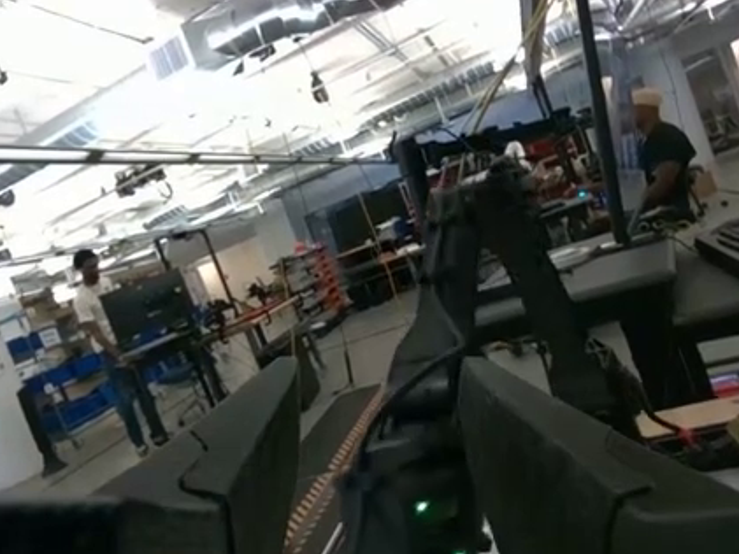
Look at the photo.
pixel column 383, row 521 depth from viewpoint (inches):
15.9
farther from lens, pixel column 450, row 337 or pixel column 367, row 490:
pixel column 450, row 337
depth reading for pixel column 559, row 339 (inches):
25.3
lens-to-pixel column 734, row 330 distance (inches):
74.6
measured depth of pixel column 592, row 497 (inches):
2.5
